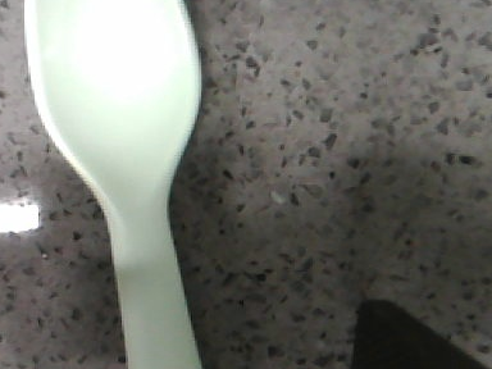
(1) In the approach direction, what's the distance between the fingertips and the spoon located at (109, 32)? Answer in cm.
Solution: 2.0 cm
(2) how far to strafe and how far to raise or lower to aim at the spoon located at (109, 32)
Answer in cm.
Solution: 1.1 cm left and 5.6 cm up
